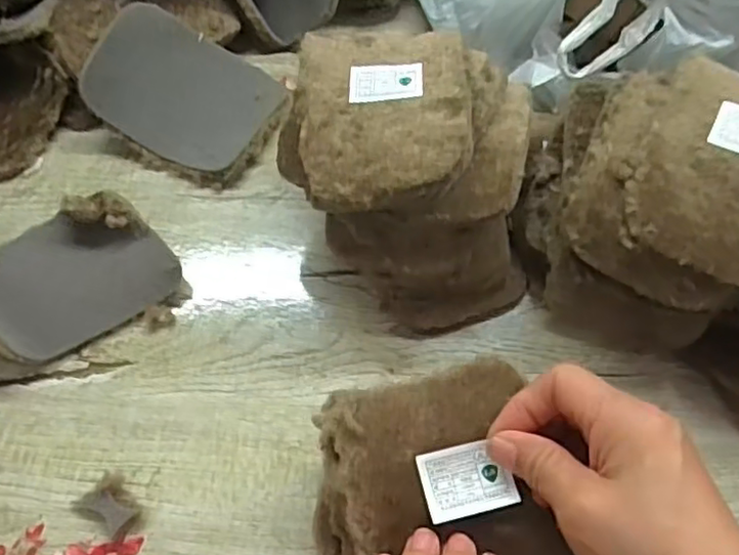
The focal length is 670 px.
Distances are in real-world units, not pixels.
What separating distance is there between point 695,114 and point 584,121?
6.0cm

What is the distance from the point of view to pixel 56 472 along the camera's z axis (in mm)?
357

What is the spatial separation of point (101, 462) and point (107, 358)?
6.1cm

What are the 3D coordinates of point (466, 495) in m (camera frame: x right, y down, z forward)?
(0.043, 0.097, 0.297)

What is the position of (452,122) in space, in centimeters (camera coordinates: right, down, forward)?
(4.2, -7.9, 34.0)

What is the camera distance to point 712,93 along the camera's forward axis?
36.0 centimetres

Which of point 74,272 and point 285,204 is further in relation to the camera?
point 285,204

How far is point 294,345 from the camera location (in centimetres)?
39.4

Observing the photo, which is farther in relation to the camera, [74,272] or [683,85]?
[74,272]

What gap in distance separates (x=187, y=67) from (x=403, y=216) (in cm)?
21.0

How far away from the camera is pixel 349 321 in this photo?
403 mm

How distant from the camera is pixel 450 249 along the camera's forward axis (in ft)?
1.220

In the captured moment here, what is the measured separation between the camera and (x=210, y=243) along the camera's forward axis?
1.405 ft

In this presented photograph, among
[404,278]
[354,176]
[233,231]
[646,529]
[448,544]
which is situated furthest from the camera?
[233,231]

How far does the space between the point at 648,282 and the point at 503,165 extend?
97 millimetres

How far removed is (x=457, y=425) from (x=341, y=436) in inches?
2.16

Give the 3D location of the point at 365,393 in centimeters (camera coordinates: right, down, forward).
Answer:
(-0.2, 5.5, 31.7)

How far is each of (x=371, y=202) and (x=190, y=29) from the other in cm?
23.0

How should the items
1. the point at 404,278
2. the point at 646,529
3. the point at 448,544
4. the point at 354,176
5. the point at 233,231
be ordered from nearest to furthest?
the point at 646,529, the point at 448,544, the point at 354,176, the point at 404,278, the point at 233,231

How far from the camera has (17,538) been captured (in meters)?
0.338

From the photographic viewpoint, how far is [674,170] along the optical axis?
0.337 m

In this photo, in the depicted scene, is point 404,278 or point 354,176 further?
point 404,278

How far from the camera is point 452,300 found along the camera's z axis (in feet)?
1.286
